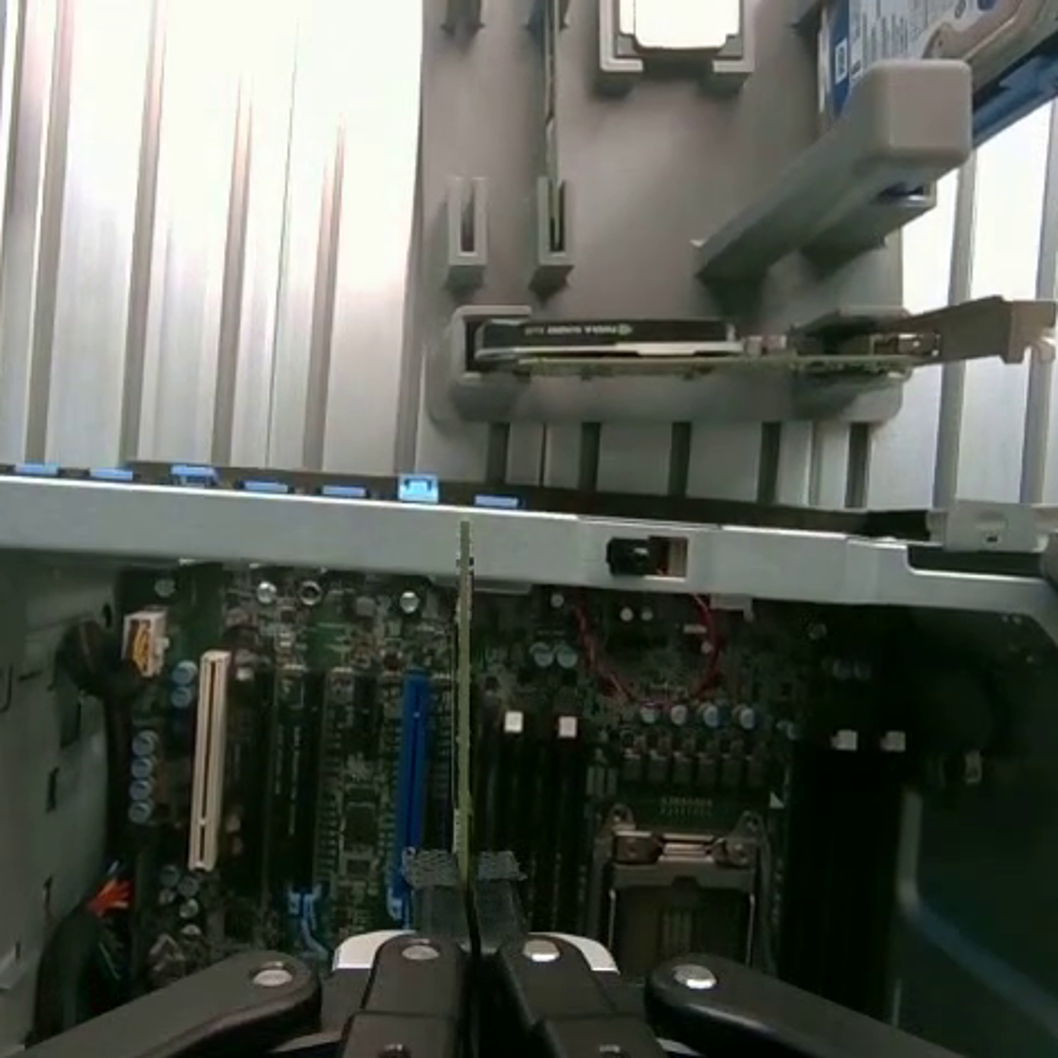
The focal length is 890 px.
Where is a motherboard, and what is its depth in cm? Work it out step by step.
Pixel: (636, 724)
Opposite edges: (128, 775), (788, 769)
Apparent size = sqrt((788 - 128)^2 + (775 - 769)^2) = 660 px
True size: about 27.3 cm
Depth = focal length * true size / apparent size = 890 * 27.3 / 660 = 36.8 cm
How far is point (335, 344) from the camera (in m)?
0.381
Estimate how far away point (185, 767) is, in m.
0.364
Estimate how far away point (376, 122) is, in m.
0.380
